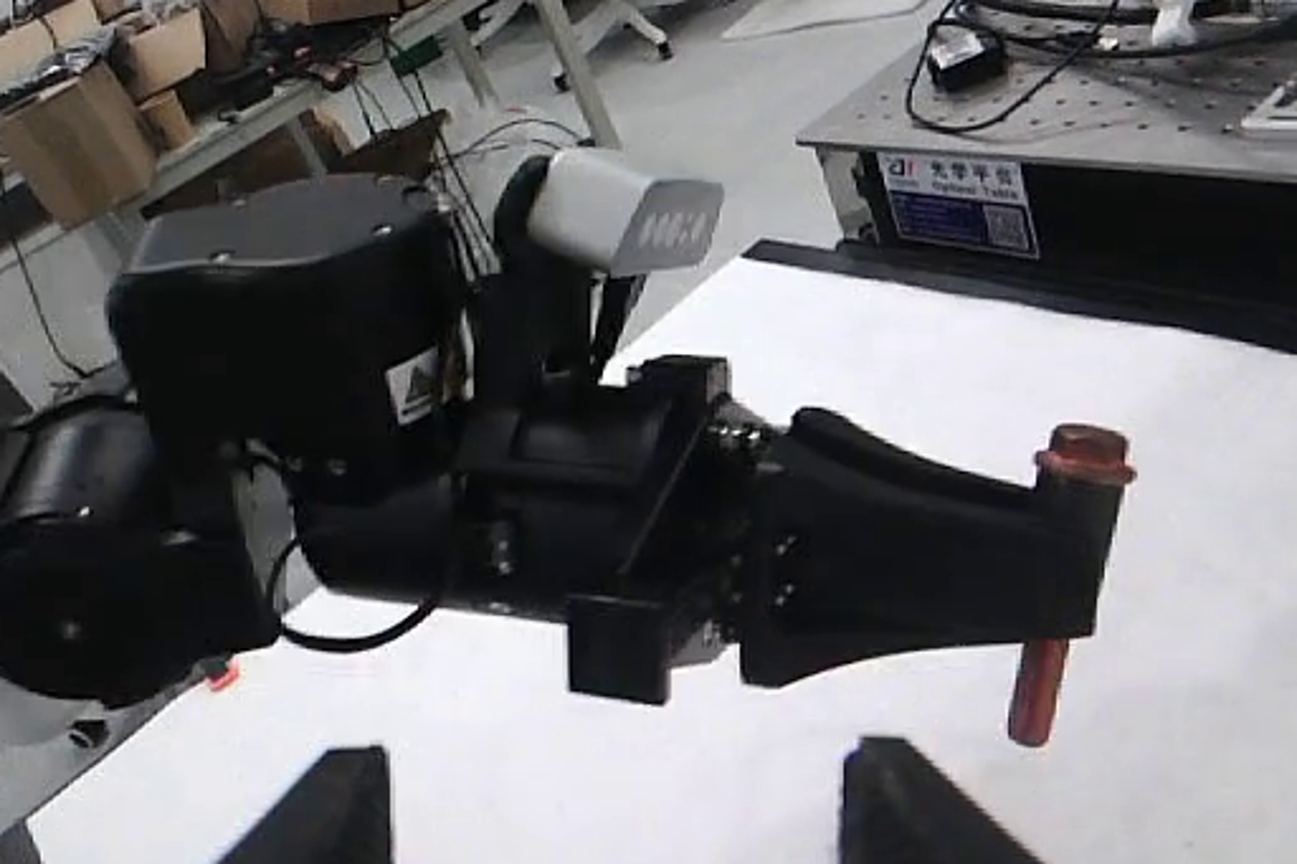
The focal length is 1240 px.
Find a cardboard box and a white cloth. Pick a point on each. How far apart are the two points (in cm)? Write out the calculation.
Cardboard box: at (79, 148), depth ≈ 201.7 cm
White cloth: at (599, 852), depth ≈ 53.1 cm
Offset in the image plane ≈ 107.7 cm
Depth offset = 201.7 − 53.1 = 148.6 cm
Straight-line distance = √(offset in the image plane² + depth offset²) = √(107.7² + 148.6²) = 183.5 cm
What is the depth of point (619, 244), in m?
0.27
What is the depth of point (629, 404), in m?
0.29
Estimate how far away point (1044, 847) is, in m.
0.45
